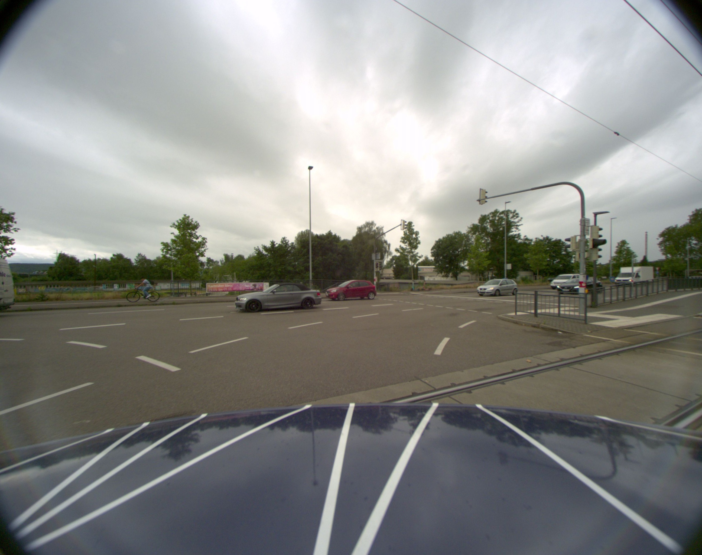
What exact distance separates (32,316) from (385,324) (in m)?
16.7

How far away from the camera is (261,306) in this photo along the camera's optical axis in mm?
11732

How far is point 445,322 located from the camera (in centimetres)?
929

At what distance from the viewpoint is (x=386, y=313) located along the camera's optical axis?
471 inches

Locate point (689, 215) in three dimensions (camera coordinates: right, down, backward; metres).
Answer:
(79.93, -15.37, -58.47)

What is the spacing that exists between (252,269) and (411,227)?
114ft

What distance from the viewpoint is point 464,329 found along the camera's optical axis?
7.92m

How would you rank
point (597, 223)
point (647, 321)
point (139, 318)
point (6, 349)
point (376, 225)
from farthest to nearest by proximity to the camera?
point (376, 225), point (597, 223), point (139, 318), point (647, 321), point (6, 349)

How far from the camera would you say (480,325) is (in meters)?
8.60

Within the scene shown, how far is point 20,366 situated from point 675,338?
600 inches

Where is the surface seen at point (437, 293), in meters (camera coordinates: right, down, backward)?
(9.06, 1.40, -26.22)

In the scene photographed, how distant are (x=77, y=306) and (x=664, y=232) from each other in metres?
107

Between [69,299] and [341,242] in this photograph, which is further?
[341,242]

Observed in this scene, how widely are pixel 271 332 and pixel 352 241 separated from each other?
4816cm

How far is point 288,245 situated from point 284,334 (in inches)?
1827

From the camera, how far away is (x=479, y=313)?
11546mm

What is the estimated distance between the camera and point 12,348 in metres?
6.16

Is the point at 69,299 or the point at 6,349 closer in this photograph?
the point at 6,349

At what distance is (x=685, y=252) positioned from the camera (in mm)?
60060

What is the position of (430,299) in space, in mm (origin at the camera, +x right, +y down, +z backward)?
(6021, 1513, -19013)

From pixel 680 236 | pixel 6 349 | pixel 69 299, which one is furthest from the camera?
pixel 680 236

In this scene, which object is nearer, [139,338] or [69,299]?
[139,338]

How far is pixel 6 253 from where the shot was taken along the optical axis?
17012mm
